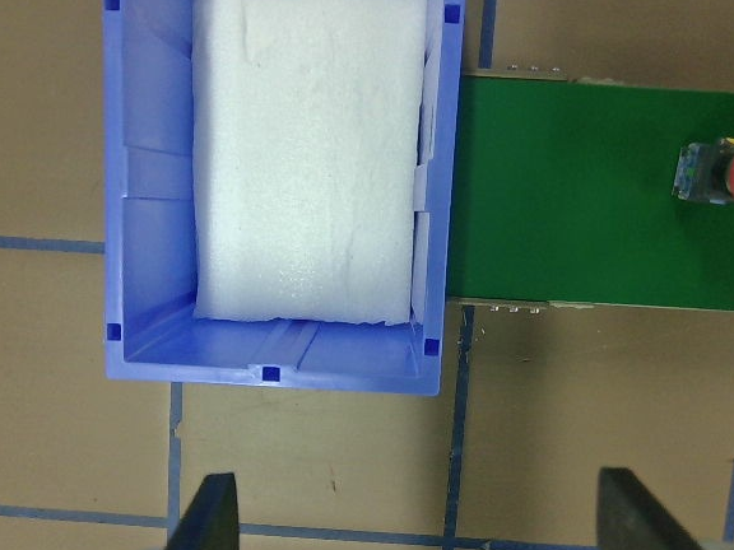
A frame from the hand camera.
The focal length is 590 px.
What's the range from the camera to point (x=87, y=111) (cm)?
46.8 centimeters
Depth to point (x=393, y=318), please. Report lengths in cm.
45.3 centimeters
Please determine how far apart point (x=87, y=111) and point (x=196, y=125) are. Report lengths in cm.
10.3 centimeters
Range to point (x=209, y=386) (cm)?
49.5 centimeters
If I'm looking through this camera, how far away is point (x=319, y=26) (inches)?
16.9 inches
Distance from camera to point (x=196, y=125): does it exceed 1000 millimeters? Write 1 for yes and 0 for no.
0
